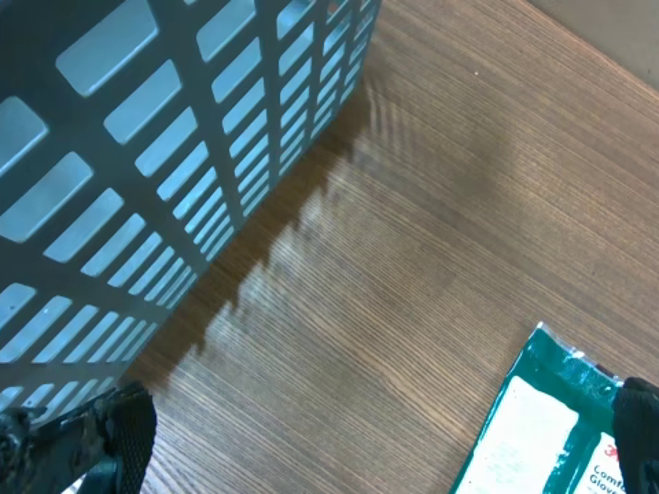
**Question:** Are your fingers closer to the packet near (545,452) or the gray basket near (140,109)?
**Answer:** gray basket

